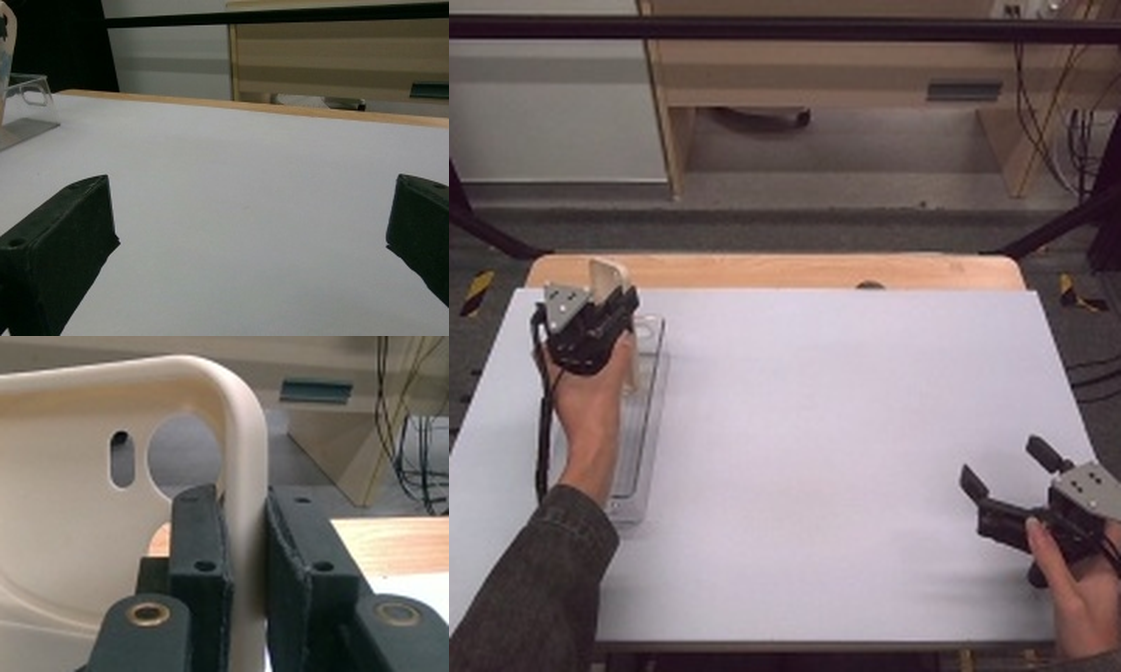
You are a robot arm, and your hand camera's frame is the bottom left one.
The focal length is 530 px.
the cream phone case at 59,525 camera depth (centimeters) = 11.8
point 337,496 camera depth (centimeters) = 183.4
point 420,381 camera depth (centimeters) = 158.8
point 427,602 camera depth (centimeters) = 33.7
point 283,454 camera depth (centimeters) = 205.3
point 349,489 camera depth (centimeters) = 184.3
